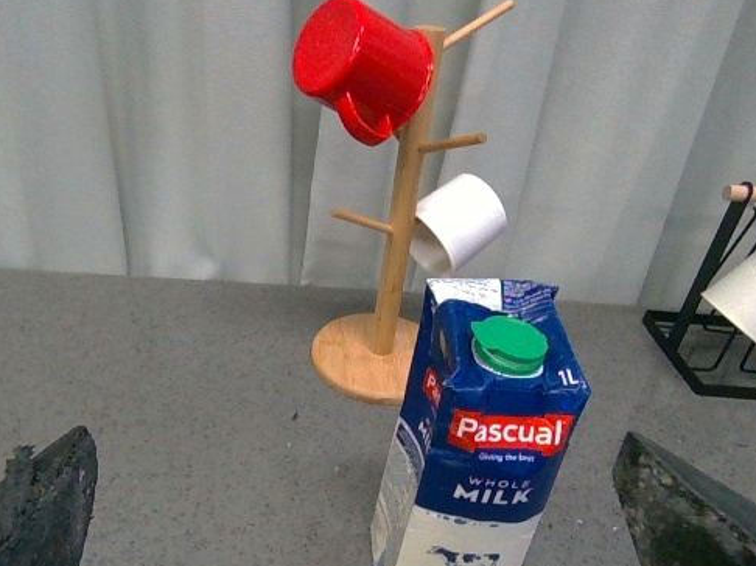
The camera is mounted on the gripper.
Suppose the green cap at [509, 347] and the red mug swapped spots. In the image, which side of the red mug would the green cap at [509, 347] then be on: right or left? left
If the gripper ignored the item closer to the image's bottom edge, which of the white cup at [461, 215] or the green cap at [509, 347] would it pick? the white cup
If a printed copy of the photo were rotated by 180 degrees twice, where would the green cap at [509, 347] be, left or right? right
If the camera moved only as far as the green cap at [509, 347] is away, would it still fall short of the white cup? yes
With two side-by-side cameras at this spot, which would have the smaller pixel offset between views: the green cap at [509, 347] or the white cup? the white cup
